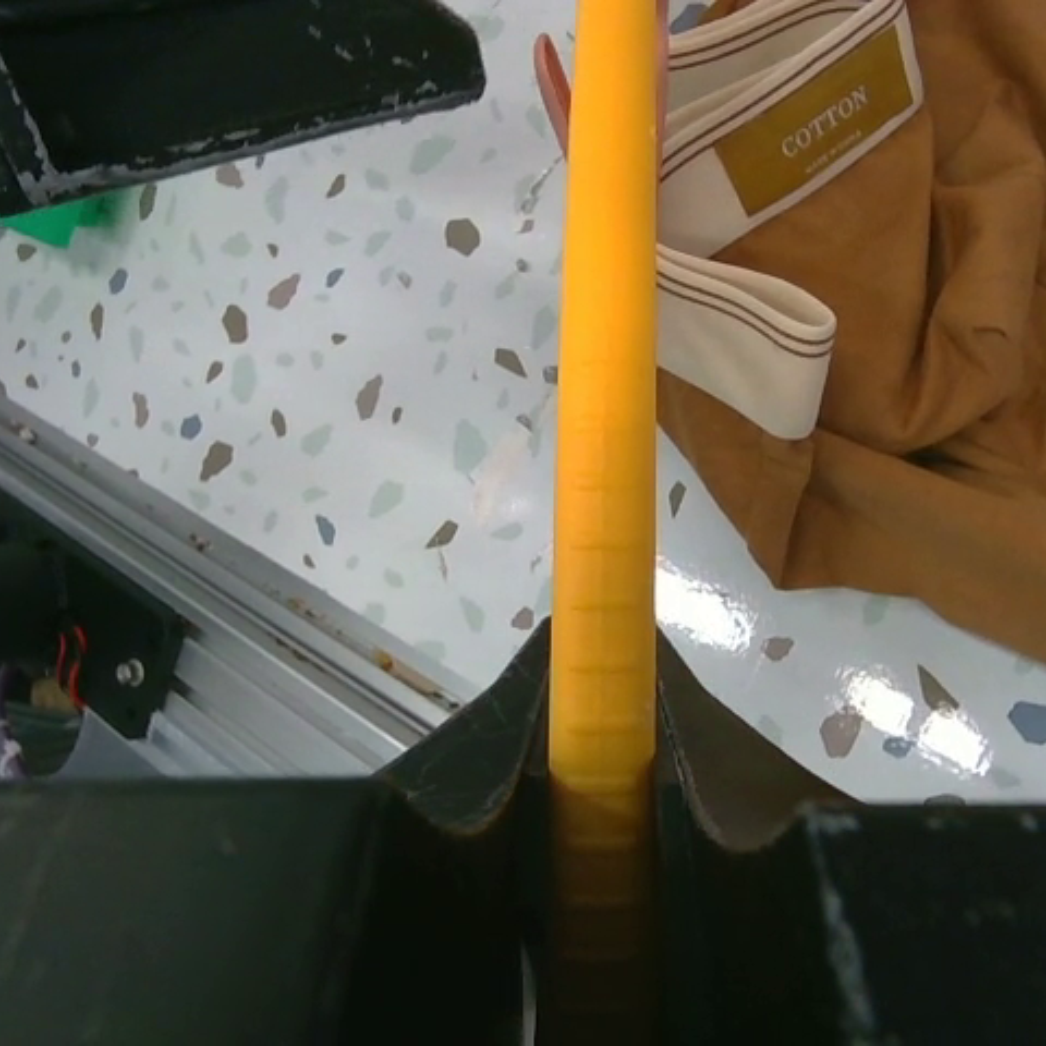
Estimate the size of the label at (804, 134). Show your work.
Real size ≈ 5.7 cm
Opposite edges: (732, 183), (906, 66)
Apparent size = √((906 − 732)² + (183 − 66)²) = 210 px
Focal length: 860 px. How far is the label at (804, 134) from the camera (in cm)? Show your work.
Depth = focal length × real size / apparent size = 860 × 5.7 / 210 = 23.3 cm
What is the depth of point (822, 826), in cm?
3.5
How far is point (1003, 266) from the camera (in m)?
0.239
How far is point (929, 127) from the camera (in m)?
0.252
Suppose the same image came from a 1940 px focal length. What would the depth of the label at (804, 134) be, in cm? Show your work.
Depth = focal length × real size / apparent size = 1940 × 5.7 / 210 = 52.7 cm
